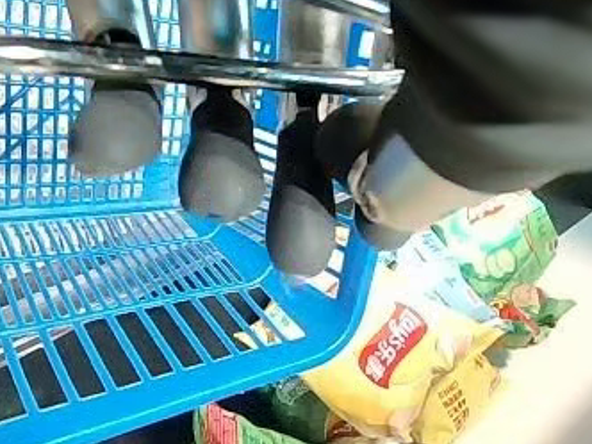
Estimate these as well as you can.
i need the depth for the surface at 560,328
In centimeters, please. That's 111.9 cm.
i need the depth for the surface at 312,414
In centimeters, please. That's 73.9 cm.
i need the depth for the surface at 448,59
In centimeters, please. That's 7.4 cm.
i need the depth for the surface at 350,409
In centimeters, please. That's 65.8 cm.
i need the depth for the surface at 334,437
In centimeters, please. That's 76.7 cm.
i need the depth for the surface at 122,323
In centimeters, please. That's 36.3 cm.
